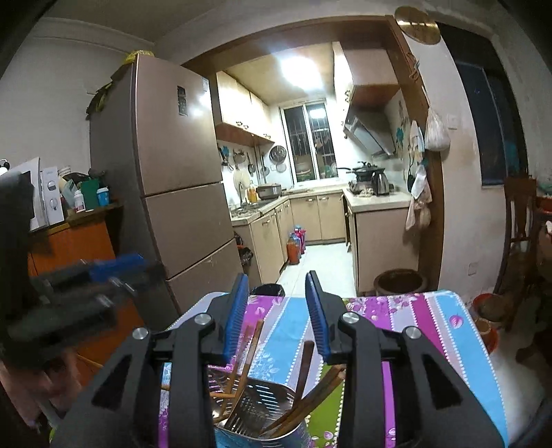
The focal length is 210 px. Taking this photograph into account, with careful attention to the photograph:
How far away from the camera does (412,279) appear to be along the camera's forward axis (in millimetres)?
1286

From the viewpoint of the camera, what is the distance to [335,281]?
6.685 ft

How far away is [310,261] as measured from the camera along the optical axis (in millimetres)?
2596

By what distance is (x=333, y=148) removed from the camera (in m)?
3.203

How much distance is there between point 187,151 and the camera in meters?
0.922

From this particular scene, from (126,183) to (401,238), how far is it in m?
1.735

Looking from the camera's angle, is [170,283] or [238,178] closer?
[170,283]

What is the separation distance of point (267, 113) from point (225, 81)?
4.461 feet

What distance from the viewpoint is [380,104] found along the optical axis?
1582 mm

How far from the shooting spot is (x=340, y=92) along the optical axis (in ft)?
6.446

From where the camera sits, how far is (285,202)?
2.817 metres

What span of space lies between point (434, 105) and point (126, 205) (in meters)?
1.741

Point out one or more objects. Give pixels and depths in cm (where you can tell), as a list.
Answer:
- perforated metal holder (262, 406)
- dark bin (267, 290): 166.1 cm
- worktop (431, 317): 35.8 cm
- tall fridge (165, 165): 79.7 cm
- lit kitchen (310, 179): 341.3 cm

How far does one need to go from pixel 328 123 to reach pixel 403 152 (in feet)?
6.242

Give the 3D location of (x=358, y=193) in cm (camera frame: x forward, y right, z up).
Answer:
(194.3, 78.9, 34.0)

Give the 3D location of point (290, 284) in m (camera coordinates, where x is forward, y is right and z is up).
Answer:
(2.139, 0.135, -0.585)

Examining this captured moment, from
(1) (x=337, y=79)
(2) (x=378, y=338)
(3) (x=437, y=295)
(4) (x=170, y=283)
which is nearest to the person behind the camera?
(2) (x=378, y=338)
